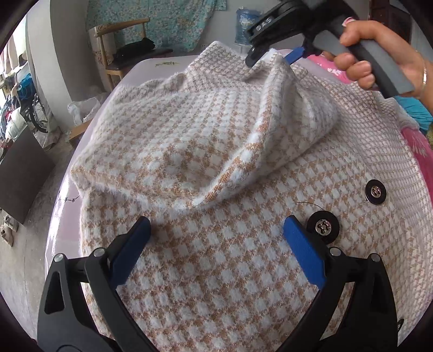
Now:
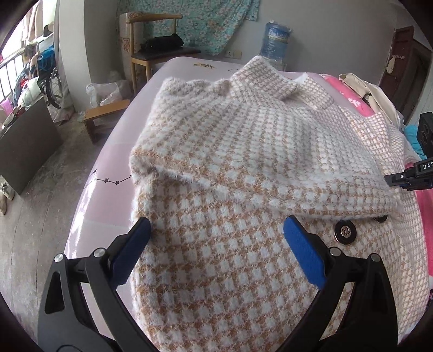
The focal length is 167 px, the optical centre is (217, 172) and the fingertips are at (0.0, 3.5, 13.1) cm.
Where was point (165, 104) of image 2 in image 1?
[107, 115]
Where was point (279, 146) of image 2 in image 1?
[224, 126]
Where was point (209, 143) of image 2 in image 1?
[136, 146]
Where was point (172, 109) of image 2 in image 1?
[111, 118]
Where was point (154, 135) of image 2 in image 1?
[88, 151]
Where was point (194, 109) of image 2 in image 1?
[133, 112]
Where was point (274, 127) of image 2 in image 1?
[221, 107]
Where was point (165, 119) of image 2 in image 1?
[101, 131]
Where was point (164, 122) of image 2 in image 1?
[100, 134]
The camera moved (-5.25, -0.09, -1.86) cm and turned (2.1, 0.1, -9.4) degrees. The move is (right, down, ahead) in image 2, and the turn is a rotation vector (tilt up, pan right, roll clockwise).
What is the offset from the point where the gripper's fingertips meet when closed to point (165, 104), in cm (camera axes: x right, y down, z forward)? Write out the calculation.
Same point in image 1: (107, 115)
Lens distortion: too large to triangulate
Depth ≈ 18.2 cm
Right of the camera ≈ -6.3 cm
Down from the camera ≈ -8.3 cm
From the fingertips = (right, down, depth) - fingertips = (-6.3, -8.3, 18.2) - (0.0, 3.5, 13.1) = (-6.3, -11.8, 5.1) cm
Between the fingers? no
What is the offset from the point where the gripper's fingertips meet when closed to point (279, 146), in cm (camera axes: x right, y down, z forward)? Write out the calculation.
Same point in image 1: (224, 126)
Lens distortion: too large to triangulate
Depth ≈ 16.6 cm
Right of the camera ≈ 6.5 cm
Down from the camera ≈ -2.8 cm
From the fingertips = (right, down, depth) - fingertips = (6.5, -2.8, 16.6) - (0.0, 3.5, 13.1) = (6.5, -6.3, 3.5) cm
Between the fingers? no
